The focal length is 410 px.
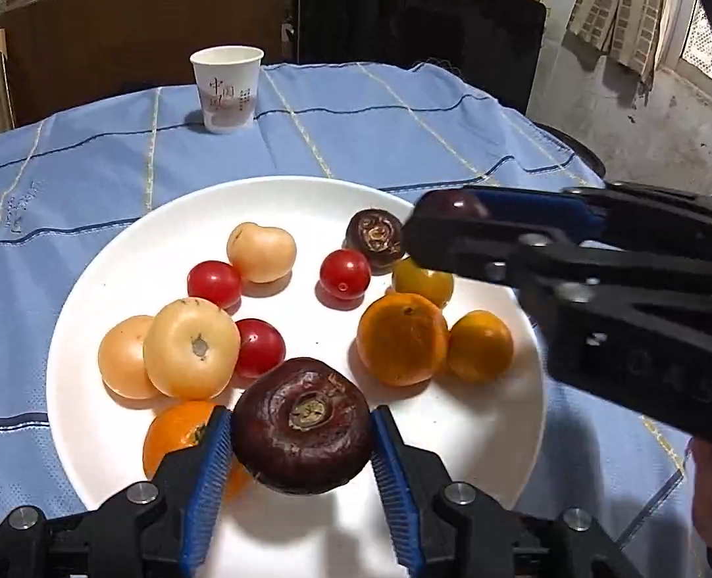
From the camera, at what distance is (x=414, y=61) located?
119.9 centimetres

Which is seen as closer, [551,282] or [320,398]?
[551,282]

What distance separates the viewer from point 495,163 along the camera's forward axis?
39.9 centimetres

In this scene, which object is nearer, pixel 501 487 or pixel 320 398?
pixel 320 398

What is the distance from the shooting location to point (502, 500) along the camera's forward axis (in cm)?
15.1

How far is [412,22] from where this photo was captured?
109.8 centimetres

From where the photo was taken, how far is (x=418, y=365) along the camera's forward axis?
0.193 metres

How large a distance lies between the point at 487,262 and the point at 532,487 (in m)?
0.155

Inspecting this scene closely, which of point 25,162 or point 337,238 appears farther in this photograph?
point 25,162

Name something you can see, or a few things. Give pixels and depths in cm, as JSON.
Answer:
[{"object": "dark purple fruit", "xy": [454, 205], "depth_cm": 13.0}, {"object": "paper cup", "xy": [228, 89], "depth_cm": 34.6}, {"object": "small dark brown fruit", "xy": [375, 233], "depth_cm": 25.7}, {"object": "large dark maroon fruit", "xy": [303, 444], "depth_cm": 9.9}, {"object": "white plate", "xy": [470, 450], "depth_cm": 18.9}]

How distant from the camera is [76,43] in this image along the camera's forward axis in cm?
77.3

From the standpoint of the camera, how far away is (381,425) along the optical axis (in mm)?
106

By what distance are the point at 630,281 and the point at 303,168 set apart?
32.0cm

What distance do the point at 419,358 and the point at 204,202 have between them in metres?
0.169

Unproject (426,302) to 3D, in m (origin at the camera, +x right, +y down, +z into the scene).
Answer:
(0.036, 0.007, 0.202)

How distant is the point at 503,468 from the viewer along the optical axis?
16.8 centimetres

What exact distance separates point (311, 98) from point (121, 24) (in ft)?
2.770

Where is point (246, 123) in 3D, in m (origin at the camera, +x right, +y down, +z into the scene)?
(-0.110, -0.176, 0.390)
